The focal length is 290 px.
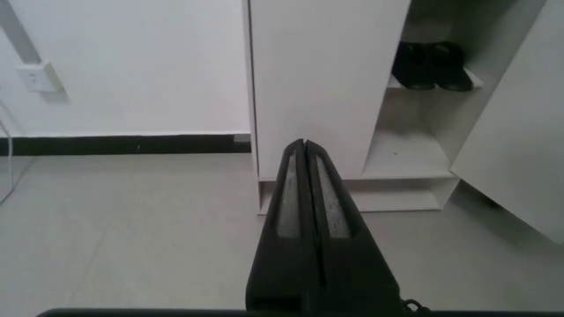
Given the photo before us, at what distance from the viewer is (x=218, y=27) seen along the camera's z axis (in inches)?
26.15

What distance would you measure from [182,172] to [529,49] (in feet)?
2.628

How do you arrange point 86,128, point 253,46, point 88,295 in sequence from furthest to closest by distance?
point 86,128
point 88,295
point 253,46

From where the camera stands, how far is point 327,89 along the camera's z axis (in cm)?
49.2

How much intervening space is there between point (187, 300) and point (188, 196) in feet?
0.891

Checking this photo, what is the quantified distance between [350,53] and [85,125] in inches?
29.99

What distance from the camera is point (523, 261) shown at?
65.6 cm

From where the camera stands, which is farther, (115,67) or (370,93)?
(115,67)

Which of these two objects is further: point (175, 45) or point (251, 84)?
point (175, 45)

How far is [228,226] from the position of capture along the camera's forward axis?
2.309 ft

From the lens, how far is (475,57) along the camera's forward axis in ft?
1.934

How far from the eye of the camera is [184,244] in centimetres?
66.9

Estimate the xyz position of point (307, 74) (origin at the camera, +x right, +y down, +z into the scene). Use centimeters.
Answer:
(4.4, -14.0, 47.0)

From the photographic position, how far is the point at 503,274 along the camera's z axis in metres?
0.633

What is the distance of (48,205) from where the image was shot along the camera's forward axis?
2.460ft

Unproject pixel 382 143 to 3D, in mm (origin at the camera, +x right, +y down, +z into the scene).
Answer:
(258, -45, 735)

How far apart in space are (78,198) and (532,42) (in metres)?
1.027

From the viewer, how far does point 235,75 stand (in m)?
0.741

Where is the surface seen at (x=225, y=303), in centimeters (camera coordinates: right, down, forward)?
(-11.0, 28.2, 57.0)

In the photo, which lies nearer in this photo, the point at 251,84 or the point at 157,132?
the point at 251,84

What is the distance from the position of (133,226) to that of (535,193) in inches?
33.31

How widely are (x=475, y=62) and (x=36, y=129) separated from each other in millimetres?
1129

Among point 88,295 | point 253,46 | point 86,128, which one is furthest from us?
point 86,128
